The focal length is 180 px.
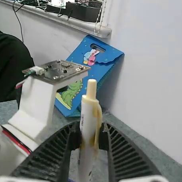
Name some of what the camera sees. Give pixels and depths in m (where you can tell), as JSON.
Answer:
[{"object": "blue bag", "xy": [91, 72]}, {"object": "pen", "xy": [87, 128], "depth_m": 0.116}]

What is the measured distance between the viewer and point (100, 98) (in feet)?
2.259

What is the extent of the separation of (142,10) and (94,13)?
26.7 cm

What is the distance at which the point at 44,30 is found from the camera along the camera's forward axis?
0.931 m

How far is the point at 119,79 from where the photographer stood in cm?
59.6

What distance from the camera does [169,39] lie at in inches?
17.52

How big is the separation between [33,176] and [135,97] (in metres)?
0.503

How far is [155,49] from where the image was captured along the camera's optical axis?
1.569 feet

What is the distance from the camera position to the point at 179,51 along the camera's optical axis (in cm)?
42.9

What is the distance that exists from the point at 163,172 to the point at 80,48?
0.477 metres

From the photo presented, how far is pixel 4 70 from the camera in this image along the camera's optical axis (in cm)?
92.1

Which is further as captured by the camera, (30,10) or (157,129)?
(30,10)

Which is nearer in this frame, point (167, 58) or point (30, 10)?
point (167, 58)

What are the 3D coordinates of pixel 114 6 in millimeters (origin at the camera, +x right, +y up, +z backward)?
(73, 265, -566)

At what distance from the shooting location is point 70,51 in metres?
0.782

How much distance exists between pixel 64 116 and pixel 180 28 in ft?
1.319

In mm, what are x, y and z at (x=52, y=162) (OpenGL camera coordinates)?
(-18, -34, -88)

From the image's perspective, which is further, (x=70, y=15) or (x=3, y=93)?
(x=3, y=93)
